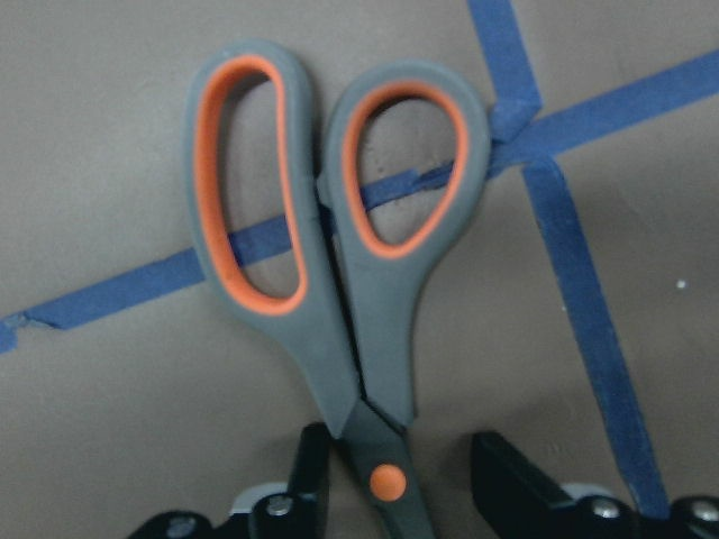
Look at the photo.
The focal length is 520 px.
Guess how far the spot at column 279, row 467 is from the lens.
about 153 mm
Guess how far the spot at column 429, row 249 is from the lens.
about 135 mm
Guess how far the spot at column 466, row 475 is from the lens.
about 147 mm
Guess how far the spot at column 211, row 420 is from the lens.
about 153 mm
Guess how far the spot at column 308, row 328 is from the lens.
about 140 mm
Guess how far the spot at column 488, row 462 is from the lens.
about 131 mm
